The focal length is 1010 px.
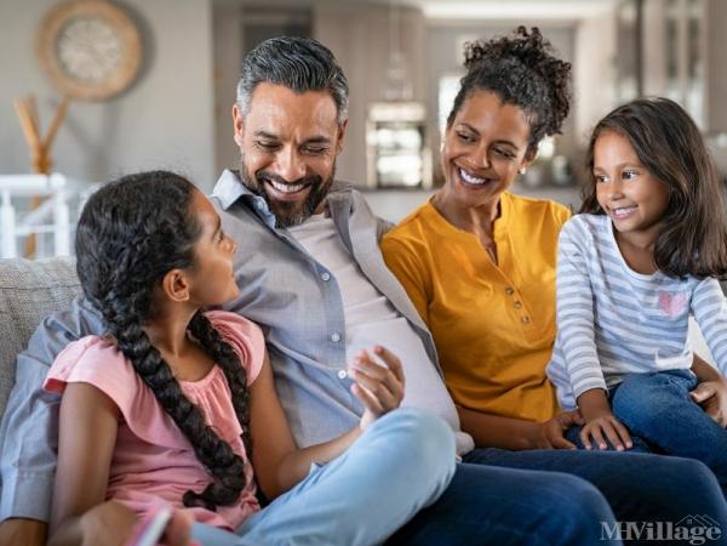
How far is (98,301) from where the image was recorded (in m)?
1.43

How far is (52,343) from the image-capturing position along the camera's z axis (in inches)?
59.6

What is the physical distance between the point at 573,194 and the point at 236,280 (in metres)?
6.37

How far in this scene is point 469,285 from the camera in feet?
6.42

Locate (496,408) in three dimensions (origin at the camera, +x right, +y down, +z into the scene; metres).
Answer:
(0.25, 0.25, 1.90)

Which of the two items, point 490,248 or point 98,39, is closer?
point 490,248

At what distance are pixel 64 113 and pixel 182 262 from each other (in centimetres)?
542

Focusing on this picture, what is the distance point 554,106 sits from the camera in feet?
7.11

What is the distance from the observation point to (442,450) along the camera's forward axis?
133cm

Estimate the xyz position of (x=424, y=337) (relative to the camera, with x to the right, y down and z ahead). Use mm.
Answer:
(111, 118, 1832)

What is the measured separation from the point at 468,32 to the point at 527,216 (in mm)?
7290

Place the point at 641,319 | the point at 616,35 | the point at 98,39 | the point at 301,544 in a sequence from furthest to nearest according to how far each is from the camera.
the point at 616,35 → the point at 98,39 → the point at 641,319 → the point at 301,544

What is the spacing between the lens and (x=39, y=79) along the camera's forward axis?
6.50 metres

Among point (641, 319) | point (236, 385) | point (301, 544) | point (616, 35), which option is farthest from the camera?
point (616, 35)

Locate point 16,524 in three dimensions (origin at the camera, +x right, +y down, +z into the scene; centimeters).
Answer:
(-46, 33, 134)

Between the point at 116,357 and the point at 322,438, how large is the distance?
409mm

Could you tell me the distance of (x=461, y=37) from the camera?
9133 millimetres

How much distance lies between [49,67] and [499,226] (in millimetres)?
5127

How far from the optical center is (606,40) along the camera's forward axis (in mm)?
8492

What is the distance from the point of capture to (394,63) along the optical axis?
8.53m

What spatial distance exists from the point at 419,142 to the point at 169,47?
255cm

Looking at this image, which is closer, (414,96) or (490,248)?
(490,248)

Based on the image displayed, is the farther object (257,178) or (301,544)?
(257,178)
